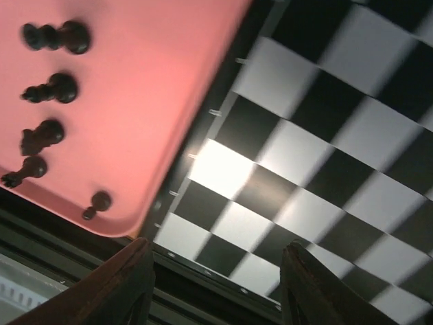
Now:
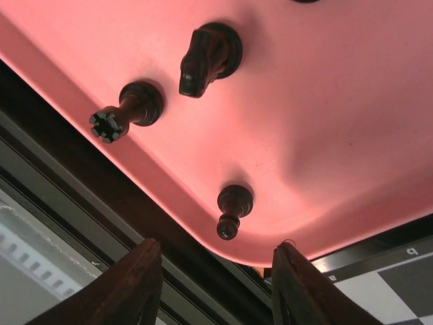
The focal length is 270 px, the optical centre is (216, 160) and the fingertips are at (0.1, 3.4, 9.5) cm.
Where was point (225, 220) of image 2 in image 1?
[87, 210]
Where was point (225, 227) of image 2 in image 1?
[86, 213]
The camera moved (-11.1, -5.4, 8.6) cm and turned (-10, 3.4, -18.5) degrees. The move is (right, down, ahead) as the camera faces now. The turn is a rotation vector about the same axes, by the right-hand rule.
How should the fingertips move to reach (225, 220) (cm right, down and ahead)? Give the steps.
Same point in image 1: (87, 210)
Lens distortion: small
Without the rotation = (87, 210) rotated by (10, -3.4, 18.5) degrees = (65, 117)
Shift in x = 65 − 225 = -160 px
Pixels from centre = 65 − 216 = -151 px
Depth = (focal length × move right − pixels from centre × move ahead) ÷ shift = (270 × (-11.1) − (-151) × 8.6) ÷ (-160) = (-2997 − (-1298.6)) ÷ (-160) = -1698.4 ÷ (-160) = 10.6 cm
Right of the camera = (x − centre x) × depth ÷ focal length = (225 − 216) × 10.6 ÷ 270 = 0.4 cm
Down from the camera = (y − centre y) × depth ÷ focal length = (220 − 160) × 10.6 ÷ 270 = 2.4 cm
From the fingertips = (right, down, depth) − fingertips = (0.4, 2.4, 10.6) − (0.1, 3.4, 9.5) = (0.3, -1.0, 1.1) cm
Would the fingertips close on that exact spot? maybe
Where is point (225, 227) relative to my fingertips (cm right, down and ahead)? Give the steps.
Same point in image 1: (86, 213)
Lens distortion: small
Without the rotation = (86, 213) rotated by (10, -3.4, 18.5) degrees = (64, 119)
Shift in x = 64 − 225 = -161 px
Pixels from centre = 64 − 216 = -152 px
Depth = (focal length × move right − pixels from centre × move ahead) ÷ shift = (270 × (-11.1) − (-152) × 8.6) ÷ (-161) = (-2997 − (-1307.2)) ÷ (-161) = -1689.8 ÷ (-161) = 10.5 cm
Right of the camera = (x − centre x) × depth ÷ focal length = (225 − 216) × 10.5 ÷ 270 = 0.3 cm
Down from the camera = (y − centre y) × depth ÷ focal length = (227 − 160) × 10.5 ÷ 270 = 2.6 cm
From the fingertips = (right, down, depth) − fingertips = (0.3, 2.6, 10.5) − (0.1, 3.4, 9.5) = (0.2, -0.8, 1.0) cm
Would the fingertips close on that exact spot? maybe
